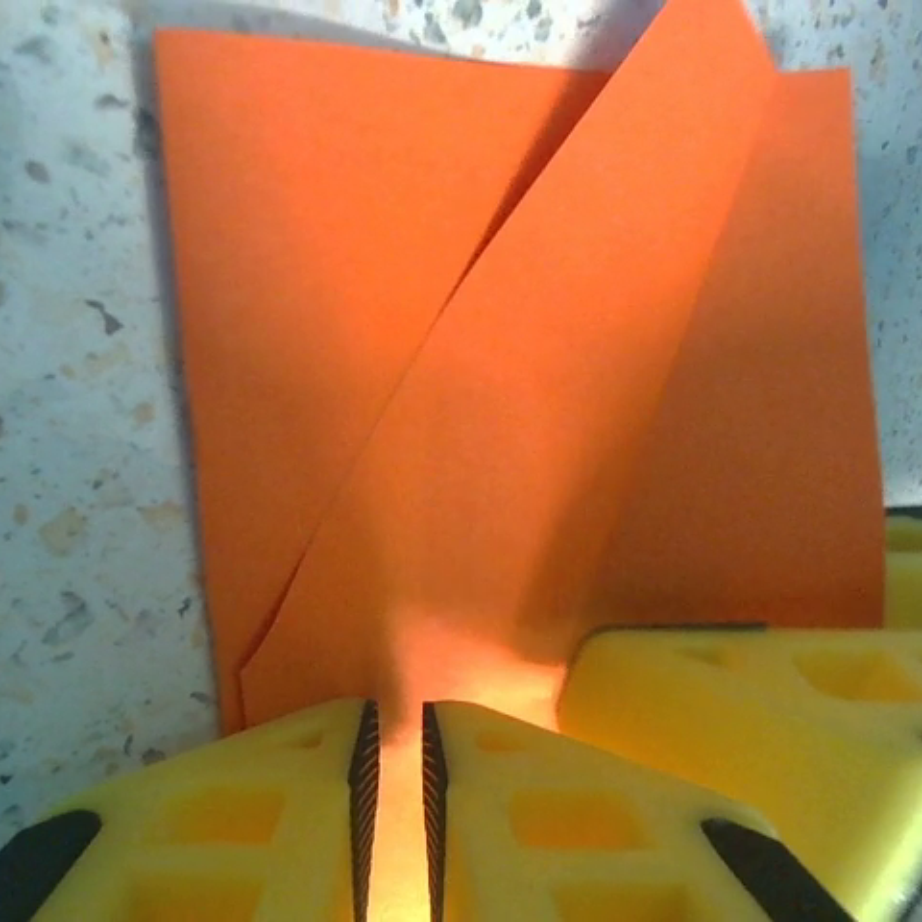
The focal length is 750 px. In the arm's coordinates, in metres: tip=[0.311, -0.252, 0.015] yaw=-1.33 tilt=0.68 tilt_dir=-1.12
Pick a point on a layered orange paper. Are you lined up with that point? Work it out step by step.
Layered orange paper: at (525, 337)
Where the gripper would land if lowered vertically: (394, 730)
Gap right in the picture ≈ 0.018 m
Gap up in the picture ≈ 0.047 m
Picture right, in the arm's axes = (cos(yaw), sin(yaw)) = (cos(-1.33), sin(-1.33)) = (0.238, -0.971)
Picture up, in the arm's axes = (-sin(yaw), cos(yaw)) = (0.971, 0.238)
Move = gap right × picture right + gap up × picture up = 0.018 × (0.238, -0.971) + 0.047 × (0.971, 0.238) = (0.050, -0.006) m
Goal = tip + move = (0.311, -0.252) + (0.050, -0.006) = (0.361, -0.258) m
Length of the move = √(0.050² + (-0.006)²) = 0.050 m
Lined up (within 0.02 m)? 0.050 ≥ 0.02, so no
